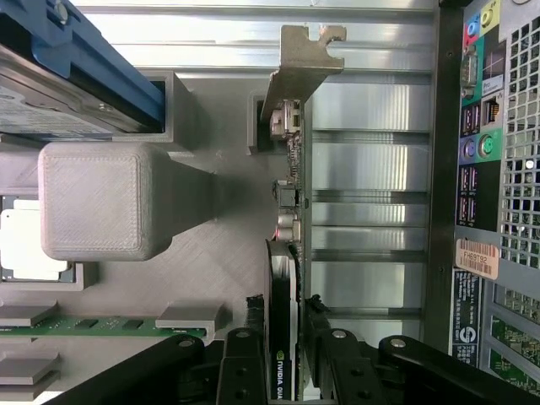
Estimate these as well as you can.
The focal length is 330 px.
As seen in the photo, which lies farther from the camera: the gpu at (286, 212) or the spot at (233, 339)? The gpu at (286, 212).
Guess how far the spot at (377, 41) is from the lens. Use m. About 0.217 m.
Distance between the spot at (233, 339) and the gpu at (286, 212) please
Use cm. About 6.5 cm.
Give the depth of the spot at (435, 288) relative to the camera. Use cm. About 20.8 cm.
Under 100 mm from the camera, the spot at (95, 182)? Yes.
